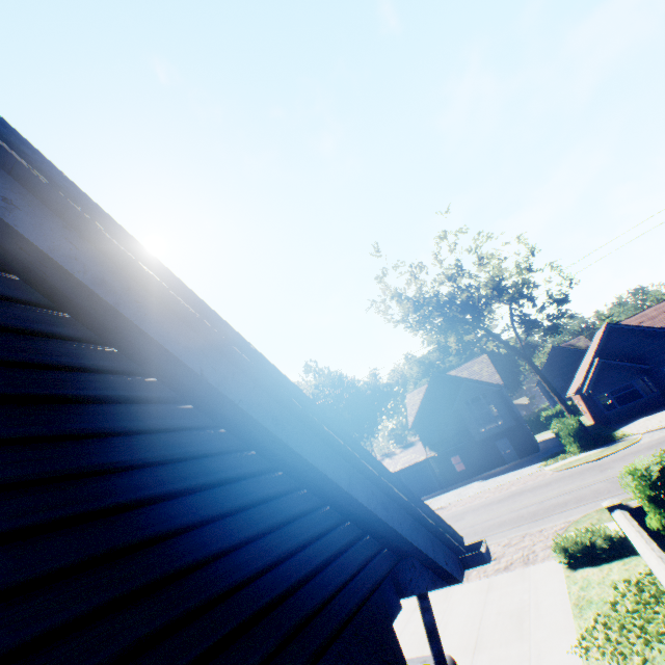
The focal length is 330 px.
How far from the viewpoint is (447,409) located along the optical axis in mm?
36562

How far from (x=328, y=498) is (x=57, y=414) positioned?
172cm

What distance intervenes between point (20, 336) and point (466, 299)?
27.7m

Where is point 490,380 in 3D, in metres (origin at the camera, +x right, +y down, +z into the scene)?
(16.96, 5.17, 35.59)

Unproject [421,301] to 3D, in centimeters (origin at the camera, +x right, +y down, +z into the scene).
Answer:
(825, -285, 3088)

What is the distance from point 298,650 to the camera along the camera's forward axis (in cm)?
165

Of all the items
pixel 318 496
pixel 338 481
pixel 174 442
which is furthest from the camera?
pixel 318 496

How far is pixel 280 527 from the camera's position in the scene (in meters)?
1.97

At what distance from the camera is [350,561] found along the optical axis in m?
2.30

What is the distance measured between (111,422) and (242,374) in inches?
24.2

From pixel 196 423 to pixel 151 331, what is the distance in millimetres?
683

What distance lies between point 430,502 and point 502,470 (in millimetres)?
7244

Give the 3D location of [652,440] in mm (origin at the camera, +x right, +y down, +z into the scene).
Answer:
(17567, 5913, 18281)

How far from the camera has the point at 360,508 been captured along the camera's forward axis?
81.9 inches

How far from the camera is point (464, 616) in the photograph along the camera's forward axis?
9.02 meters

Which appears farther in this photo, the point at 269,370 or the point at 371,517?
the point at 371,517

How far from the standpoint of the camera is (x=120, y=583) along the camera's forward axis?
1232mm

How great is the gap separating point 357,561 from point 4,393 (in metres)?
2.28

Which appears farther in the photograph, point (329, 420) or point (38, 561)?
point (329, 420)

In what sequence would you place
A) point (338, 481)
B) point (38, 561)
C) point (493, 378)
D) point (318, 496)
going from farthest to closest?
point (493, 378) > point (318, 496) > point (338, 481) > point (38, 561)

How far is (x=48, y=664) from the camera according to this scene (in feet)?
3.27

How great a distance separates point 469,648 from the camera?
7.62m

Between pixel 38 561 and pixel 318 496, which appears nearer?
pixel 38 561
